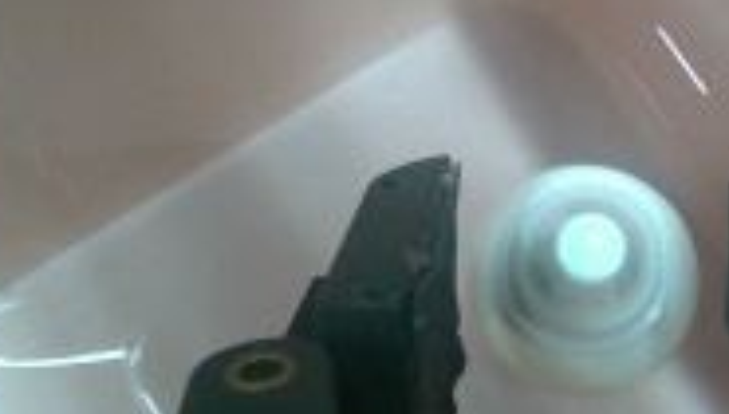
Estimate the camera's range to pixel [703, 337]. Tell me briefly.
15.0 centimetres.
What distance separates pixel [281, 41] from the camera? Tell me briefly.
That's 16.1 centimetres.
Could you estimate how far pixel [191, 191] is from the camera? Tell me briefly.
About 17.3 centimetres from the camera.
